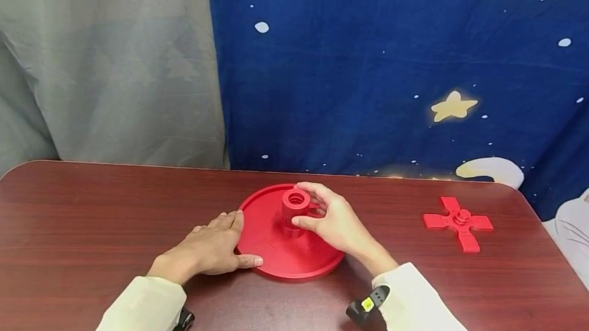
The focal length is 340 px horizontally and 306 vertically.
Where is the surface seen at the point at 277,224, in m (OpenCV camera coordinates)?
(-0.028, 0.110, 0.591)

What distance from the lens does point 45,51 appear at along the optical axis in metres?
0.497

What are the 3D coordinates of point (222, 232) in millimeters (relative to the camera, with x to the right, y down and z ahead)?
(-101, 105, 502)

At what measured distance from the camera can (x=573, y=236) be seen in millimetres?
582

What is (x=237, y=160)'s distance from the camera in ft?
2.175

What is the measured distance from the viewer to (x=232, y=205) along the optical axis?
2.011 ft

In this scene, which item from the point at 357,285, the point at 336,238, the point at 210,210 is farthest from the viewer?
the point at 210,210

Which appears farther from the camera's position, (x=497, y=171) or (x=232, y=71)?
(x=497, y=171)

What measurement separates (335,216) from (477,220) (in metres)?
0.325

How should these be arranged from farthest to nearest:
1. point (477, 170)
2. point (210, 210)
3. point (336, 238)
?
point (477, 170) → point (210, 210) → point (336, 238)

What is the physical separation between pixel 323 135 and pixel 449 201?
0.286 meters

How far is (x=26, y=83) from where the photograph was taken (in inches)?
24.56

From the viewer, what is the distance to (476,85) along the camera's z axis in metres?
0.532

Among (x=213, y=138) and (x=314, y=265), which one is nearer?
(x=314, y=265)

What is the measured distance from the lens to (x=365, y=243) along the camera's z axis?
0.451 metres

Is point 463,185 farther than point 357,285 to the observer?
Yes

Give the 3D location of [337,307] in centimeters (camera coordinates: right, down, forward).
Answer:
(6.2, 22.6, 51.0)

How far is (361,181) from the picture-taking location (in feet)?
2.290

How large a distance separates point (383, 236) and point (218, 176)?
32.7 cm

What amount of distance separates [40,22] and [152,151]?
10.70 inches

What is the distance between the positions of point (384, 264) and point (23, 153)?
67.7cm

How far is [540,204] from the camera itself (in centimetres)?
68.4

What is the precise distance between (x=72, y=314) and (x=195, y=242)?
0.617ft
